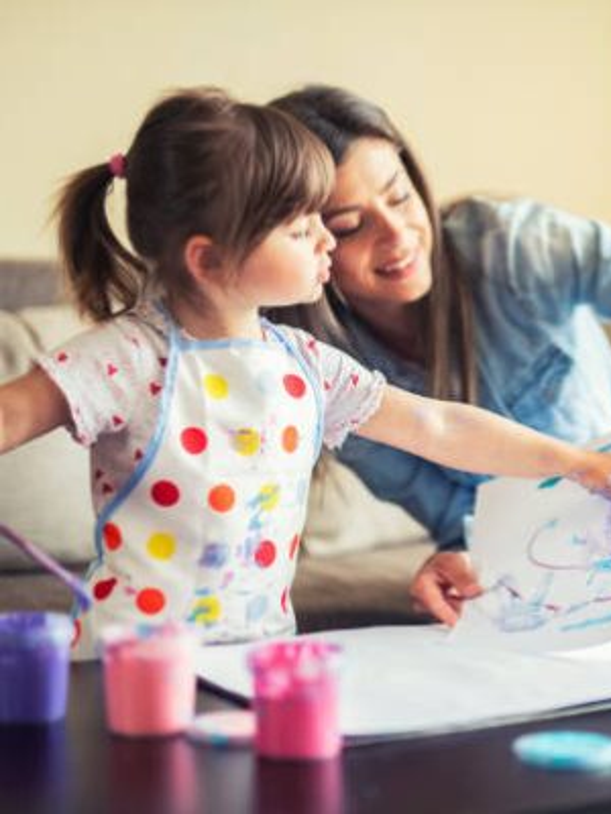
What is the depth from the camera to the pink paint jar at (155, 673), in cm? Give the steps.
Edge pixels: (149, 623), (149, 737)
Physical size parallel to the image plane: about 7.0 cm
Apparent size = 737 - 623 = 114 px
Focal length: about 2170 px
Depth = focal length * physical size / apparent size = 2170 * 7.0 / 114 = 133.2 cm
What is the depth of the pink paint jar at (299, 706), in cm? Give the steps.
Edge pixels: (295, 638), (295, 760)
Physical size parallel to the image plane: about 7.2 cm
Apparent size = 760 - 638 = 122 px
Depth = focal length * physical size / apparent size = 2170 * 7.2 / 122 = 128.1 cm
